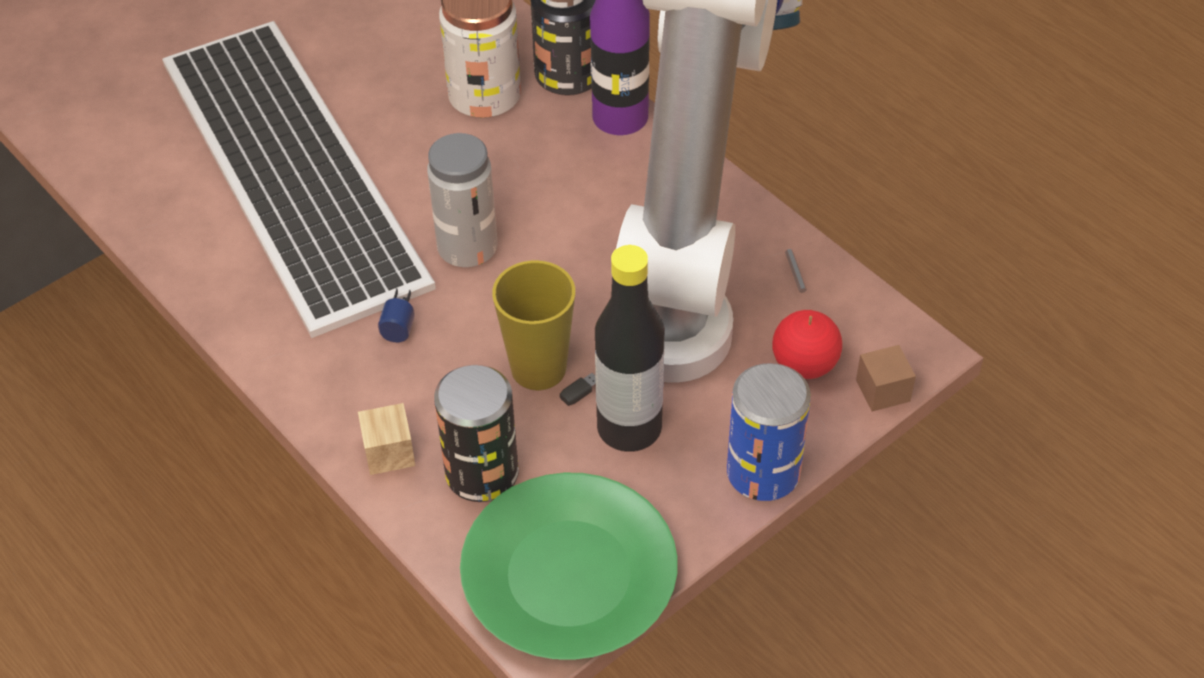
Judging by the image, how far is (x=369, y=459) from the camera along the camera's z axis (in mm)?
1557

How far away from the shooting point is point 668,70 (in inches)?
57.98

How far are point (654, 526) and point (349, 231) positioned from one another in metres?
0.456

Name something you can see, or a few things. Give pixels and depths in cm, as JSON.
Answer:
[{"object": "can", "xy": [767, 431], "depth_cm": 146.6}, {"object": "plate", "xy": [568, 565], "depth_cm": 150.9}]

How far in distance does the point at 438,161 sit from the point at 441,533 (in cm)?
35.1

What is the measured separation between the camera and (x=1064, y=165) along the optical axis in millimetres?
2834

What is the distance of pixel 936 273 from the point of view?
8.837 ft

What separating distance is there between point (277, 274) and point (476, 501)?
341mm

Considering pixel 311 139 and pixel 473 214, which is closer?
pixel 473 214

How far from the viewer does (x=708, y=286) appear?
5.049 feet

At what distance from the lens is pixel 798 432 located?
148.2 centimetres

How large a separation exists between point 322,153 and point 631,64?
0.333 m

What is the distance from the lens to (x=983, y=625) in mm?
2309

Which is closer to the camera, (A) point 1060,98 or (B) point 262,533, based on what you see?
(B) point 262,533

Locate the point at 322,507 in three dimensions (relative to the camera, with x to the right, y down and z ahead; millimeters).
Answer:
(-388, 234, 2436)

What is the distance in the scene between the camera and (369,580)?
2362 mm

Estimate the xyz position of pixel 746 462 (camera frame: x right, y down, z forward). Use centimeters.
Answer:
(12.5, 10.7, 151.1)

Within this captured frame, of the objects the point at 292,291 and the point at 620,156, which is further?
the point at 620,156
